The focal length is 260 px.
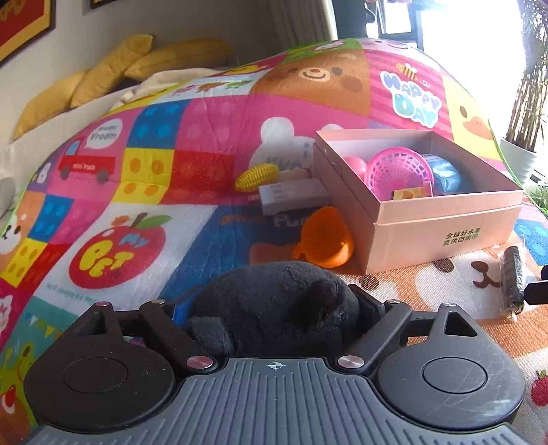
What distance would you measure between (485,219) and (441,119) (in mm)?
316

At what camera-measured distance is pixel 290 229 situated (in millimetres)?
263

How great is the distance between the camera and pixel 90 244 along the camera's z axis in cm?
26.4

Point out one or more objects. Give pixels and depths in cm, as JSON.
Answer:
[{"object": "plush", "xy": [274, 307], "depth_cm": 9.3}, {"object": "box", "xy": [441, 218], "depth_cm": 17.2}]

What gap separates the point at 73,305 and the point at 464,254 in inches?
15.16

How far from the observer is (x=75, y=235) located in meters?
0.29

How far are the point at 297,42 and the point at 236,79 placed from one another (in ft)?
1.47

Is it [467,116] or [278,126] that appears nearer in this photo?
[278,126]

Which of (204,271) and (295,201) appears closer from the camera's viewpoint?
(204,271)

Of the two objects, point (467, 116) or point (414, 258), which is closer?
point (414, 258)

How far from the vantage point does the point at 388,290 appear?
183 mm

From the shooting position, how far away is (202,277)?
0.698 ft

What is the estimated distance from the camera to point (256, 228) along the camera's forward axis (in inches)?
10.62

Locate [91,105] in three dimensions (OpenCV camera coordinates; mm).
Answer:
(-692, -454, 710)

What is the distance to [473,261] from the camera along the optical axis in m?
0.19

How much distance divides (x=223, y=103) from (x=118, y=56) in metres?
0.77

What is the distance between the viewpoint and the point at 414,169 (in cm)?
25.3

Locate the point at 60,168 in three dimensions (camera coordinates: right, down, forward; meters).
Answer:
(-0.416, -0.110, 0.359)
